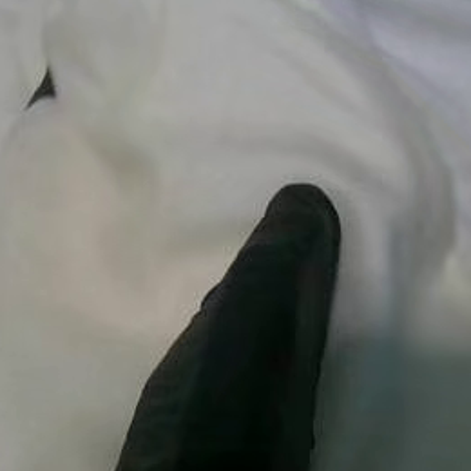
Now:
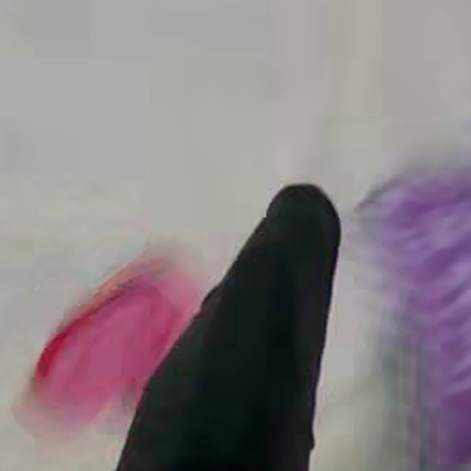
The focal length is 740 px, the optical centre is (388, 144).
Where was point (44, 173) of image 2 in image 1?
out of view
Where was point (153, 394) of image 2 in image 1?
on the gripper
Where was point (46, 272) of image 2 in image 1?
out of view
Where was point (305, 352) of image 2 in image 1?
on the gripper
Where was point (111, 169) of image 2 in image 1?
out of view
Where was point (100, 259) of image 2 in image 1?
out of view
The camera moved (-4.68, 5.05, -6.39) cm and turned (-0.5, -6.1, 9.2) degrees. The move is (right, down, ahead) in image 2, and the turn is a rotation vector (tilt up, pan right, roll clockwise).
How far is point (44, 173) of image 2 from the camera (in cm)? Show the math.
Match in image 1: out of view, so can't triangulate
Depth ≈ 31.8 cm
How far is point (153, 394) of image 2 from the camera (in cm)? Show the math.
Match in image 1: it moves with the camera, so can't triangulate
Depth ≈ 6.7 cm
